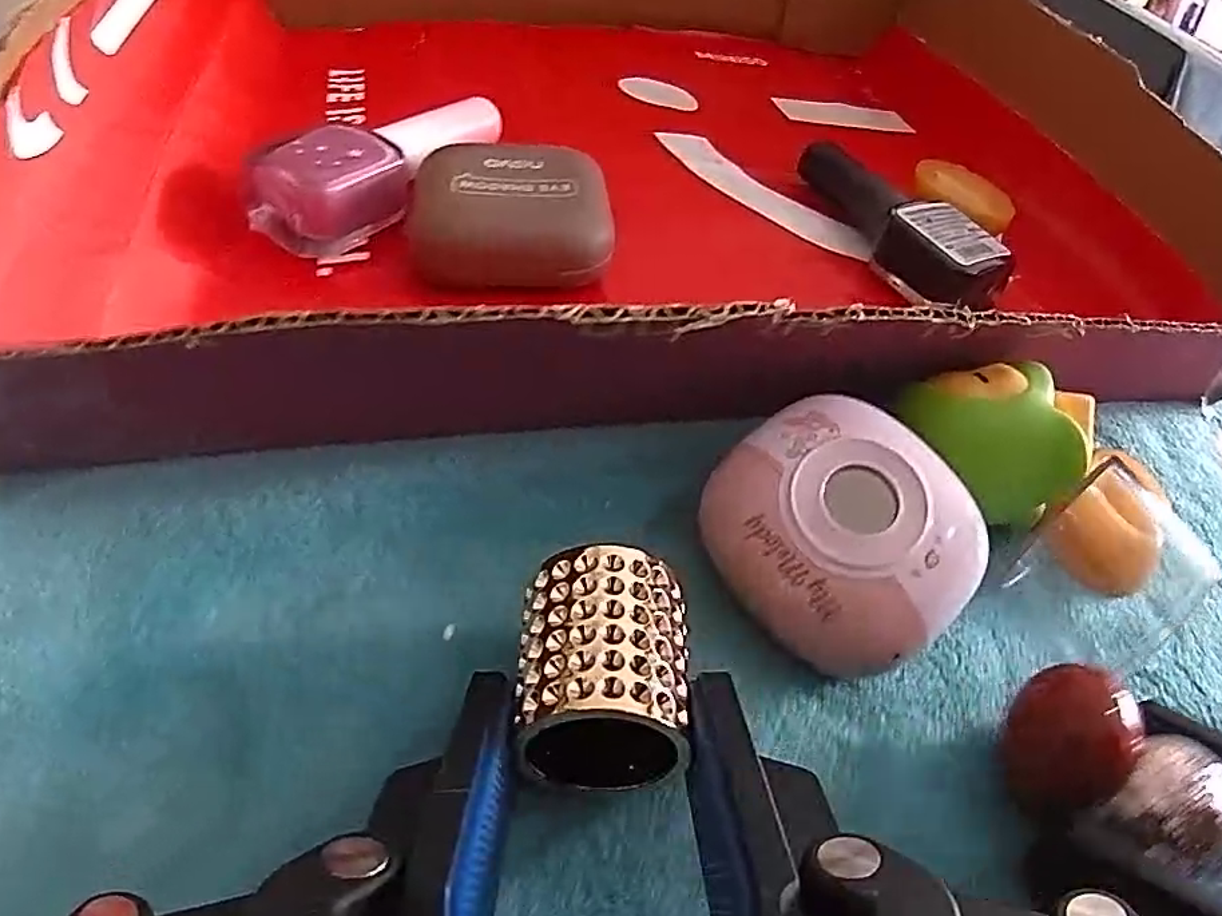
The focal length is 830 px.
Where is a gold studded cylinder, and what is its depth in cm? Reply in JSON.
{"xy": [603, 651], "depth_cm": 11.1}
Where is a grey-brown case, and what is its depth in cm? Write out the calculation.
Location: (508, 210)
Edges: (407, 217), (613, 217)
Apparent size = 613 - 407 = 206 px
Physical size ≈ 4.9 cm
Depth = focal length · physical size / apparent size = 830 · 4.9 / 206 = 19.7 cm
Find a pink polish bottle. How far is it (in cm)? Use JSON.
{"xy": [324, 185], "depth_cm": 18.3}
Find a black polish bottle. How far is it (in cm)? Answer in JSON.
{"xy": [924, 225], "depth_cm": 21.6}
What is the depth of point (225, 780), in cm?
11.2
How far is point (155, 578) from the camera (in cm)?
13.2
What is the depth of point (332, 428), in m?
0.151
